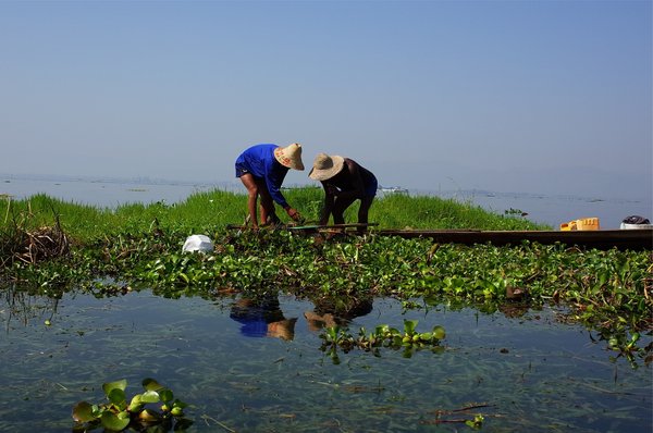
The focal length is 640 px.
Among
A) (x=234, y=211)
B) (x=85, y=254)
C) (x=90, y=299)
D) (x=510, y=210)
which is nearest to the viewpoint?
(x=90, y=299)

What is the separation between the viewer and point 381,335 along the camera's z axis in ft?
15.8

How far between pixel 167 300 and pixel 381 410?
352cm

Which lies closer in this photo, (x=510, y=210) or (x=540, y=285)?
(x=540, y=285)

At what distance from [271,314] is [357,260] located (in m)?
2.03

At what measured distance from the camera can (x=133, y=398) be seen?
3422 mm

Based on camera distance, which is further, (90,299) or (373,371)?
(90,299)

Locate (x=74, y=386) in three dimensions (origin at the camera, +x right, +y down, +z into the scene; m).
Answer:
(-1.51, 1.02, 3.84)

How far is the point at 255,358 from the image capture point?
14.6 ft

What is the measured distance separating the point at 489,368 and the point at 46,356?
305 centimetres

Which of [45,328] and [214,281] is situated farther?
[214,281]

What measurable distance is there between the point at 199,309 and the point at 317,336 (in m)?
1.51

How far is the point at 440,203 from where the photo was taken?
14.5 metres

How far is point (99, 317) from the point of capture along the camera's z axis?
5.65m

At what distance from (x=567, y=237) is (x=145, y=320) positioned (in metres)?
6.76

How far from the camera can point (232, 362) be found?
436 cm

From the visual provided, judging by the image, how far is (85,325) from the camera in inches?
210

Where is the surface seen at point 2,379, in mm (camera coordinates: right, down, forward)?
(-1998, 1004, 3949)

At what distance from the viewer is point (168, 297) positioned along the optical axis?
6641 mm

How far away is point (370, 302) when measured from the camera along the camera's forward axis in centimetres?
652

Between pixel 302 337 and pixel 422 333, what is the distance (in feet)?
3.12

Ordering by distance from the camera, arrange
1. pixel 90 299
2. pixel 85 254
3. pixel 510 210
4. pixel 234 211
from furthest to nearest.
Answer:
pixel 510 210, pixel 234 211, pixel 85 254, pixel 90 299

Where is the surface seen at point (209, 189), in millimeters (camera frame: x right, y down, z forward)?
(-2726, -621, 14906)
